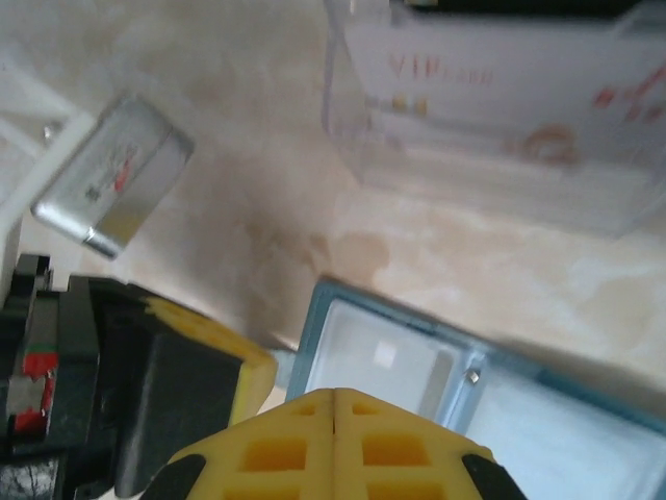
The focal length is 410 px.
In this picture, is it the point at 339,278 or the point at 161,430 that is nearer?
the point at 161,430

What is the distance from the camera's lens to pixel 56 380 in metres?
0.10

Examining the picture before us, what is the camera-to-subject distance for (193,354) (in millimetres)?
135

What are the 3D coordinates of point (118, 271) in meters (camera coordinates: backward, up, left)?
(-0.252, -0.010, 0.133)

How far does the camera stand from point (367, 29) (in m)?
0.12

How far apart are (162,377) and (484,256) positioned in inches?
4.94

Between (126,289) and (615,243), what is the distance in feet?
0.59

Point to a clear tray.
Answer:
[488,193]

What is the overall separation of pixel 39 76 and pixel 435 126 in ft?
0.86

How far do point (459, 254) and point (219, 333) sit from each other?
0.336ft

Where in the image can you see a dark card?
(519, 5)

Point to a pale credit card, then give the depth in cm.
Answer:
[488,89], 11.9 cm

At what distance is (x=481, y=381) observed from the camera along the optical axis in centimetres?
16.1

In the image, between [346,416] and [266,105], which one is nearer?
[346,416]

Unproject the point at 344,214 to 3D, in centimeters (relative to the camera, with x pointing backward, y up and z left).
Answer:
(-18.5, 1.8, -0.5)

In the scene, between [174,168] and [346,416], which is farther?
[174,168]

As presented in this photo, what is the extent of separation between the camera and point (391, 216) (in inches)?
6.94

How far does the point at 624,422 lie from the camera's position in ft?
0.45

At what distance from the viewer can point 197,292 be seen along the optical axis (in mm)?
227

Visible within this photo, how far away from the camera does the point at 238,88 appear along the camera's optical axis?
7.83 inches
